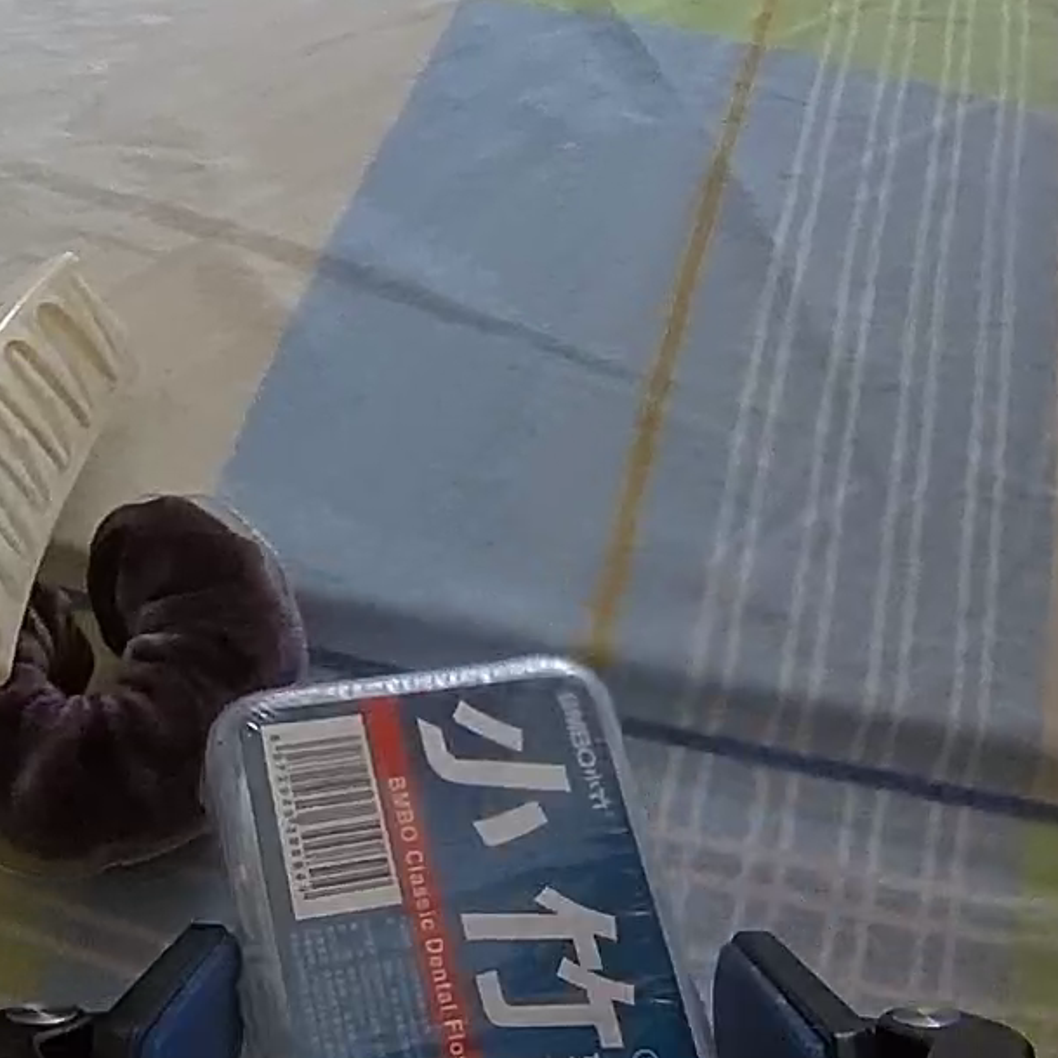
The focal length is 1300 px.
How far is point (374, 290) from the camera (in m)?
0.244
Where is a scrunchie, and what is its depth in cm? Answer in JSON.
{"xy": [72, 773], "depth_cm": 17.0}
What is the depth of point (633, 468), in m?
0.225
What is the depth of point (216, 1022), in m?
0.118
